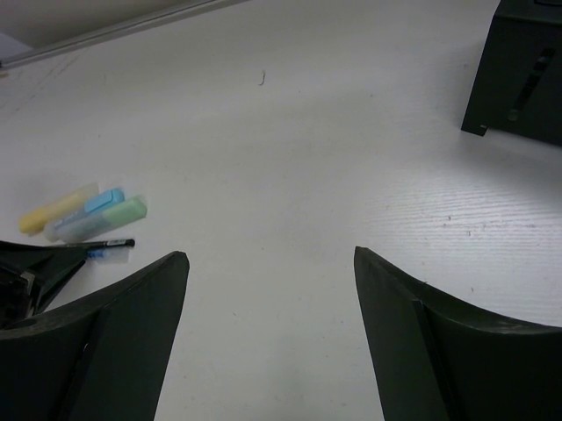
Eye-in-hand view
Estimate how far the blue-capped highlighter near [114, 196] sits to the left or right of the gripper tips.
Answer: 18.8 centimeters left, approximately.
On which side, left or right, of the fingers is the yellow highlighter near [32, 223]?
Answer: Going by the photo, left.
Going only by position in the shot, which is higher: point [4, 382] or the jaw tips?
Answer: In the shot, the jaw tips appear higher than point [4, 382].
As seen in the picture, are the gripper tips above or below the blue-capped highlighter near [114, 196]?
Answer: The gripper tips appear below the blue-capped highlighter near [114, 196] in the picture.
